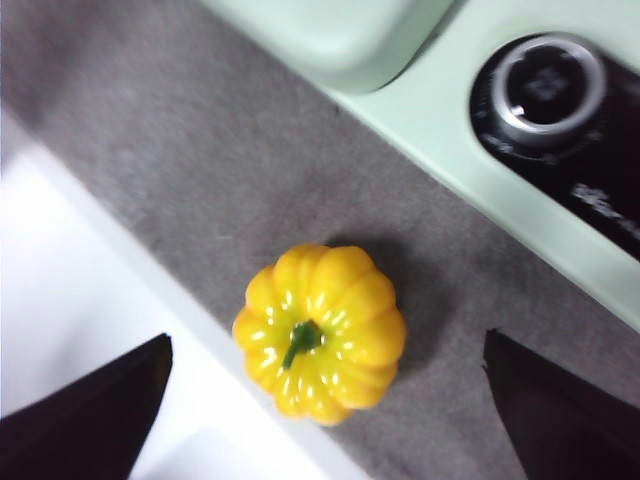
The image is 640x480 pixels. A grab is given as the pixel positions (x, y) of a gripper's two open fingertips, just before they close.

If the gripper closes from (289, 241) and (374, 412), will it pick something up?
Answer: Yes

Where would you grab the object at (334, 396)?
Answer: [[275, 250], [373, 413]]

